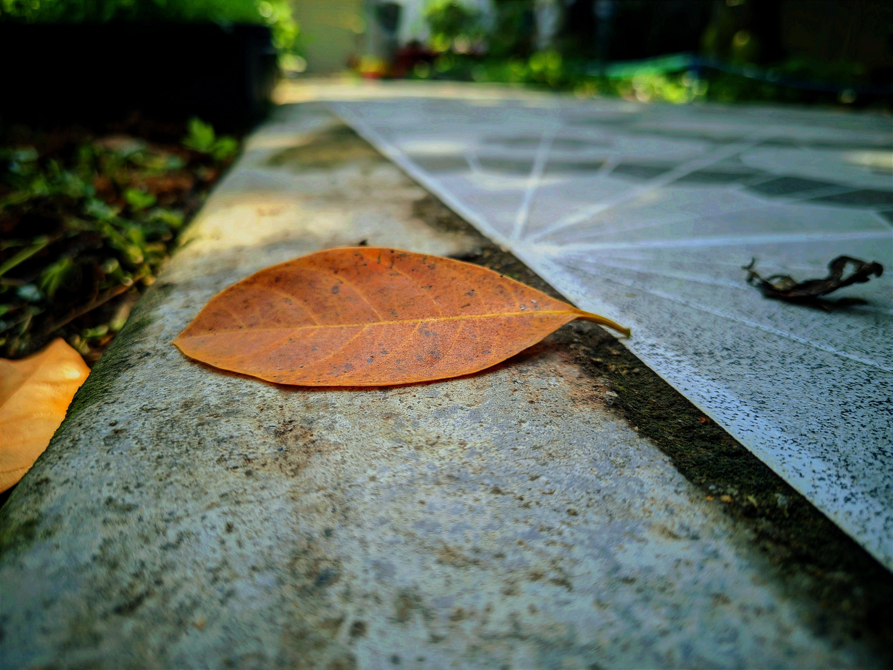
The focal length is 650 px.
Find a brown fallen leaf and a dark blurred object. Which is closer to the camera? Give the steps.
Brown fallen leaf: at (373, 318), depth ≈ 18.3 cm
Dark blurred object: at (818, 284), depth ≈ 21.5 cm
Comparison: 18.3 < 21.5
Closer to the camera: brown fallen leaf
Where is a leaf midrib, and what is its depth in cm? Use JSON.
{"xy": [396, 320], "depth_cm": 18.2}
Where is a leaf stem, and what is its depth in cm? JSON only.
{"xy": [603, 322], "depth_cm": 18.3}
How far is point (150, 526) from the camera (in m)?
0.129
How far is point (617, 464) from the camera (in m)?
0.144
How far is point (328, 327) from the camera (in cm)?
18.1
